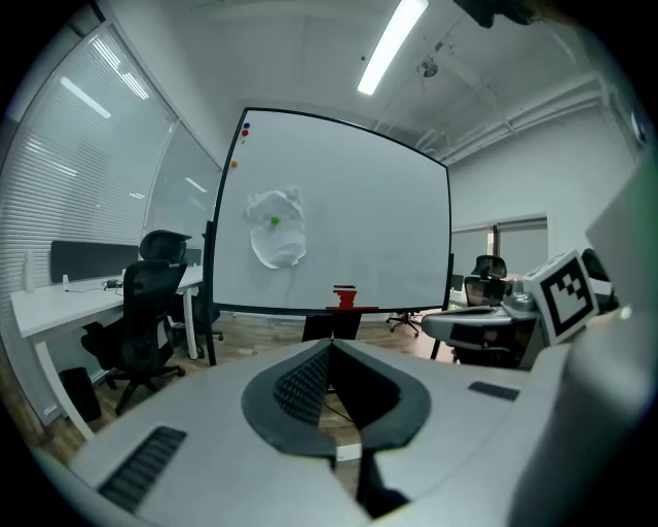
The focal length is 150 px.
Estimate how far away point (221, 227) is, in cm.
51.6
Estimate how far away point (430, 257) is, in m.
0.745
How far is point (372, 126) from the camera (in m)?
2.284
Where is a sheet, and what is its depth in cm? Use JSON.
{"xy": [277, 229], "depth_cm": 56.5}
